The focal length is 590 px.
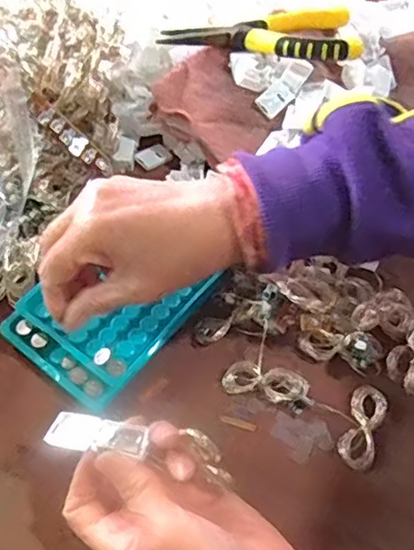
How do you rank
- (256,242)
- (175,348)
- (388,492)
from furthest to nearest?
1. (175,348)
2. (388,492)
3. (256,242)

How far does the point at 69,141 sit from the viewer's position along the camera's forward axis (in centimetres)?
41.8

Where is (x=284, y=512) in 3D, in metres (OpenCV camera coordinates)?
(0.045, 0.137, 0.335)

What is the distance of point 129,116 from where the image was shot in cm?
51.6

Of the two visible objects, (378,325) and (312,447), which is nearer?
(312,447)

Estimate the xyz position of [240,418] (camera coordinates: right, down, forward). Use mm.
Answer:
(21, 90, 370)

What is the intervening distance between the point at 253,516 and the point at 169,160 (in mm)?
304

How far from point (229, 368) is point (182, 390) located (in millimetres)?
34

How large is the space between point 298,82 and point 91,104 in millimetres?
163

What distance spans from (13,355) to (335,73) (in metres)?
0.354

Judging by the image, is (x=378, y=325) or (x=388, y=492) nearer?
(x=388, y=492)

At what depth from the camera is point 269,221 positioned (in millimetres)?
300

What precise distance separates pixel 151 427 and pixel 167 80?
0.302 m

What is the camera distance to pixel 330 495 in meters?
0.342

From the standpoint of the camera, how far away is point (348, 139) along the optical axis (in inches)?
12.10

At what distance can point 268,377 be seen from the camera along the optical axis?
14.79 inches

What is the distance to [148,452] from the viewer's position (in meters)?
0.291

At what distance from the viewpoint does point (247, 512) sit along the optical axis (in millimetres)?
292

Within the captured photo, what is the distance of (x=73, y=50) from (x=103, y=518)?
32.5 centimetres

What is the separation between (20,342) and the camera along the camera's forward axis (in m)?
0.389

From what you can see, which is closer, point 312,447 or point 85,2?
point 312,447

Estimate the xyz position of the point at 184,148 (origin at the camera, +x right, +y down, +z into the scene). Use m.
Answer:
(-0.019, -0.101, 0.488)

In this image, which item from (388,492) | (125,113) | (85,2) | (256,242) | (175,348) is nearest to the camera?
(256,242)
